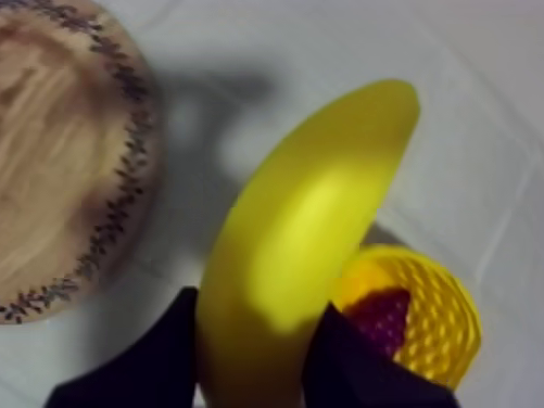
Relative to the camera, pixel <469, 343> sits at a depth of 32.5 cm.
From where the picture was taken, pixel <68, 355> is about 32.5 cm away.
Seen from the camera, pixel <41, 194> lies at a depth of 31.4 cm.
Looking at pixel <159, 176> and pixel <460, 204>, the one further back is pixel <460, 204>.
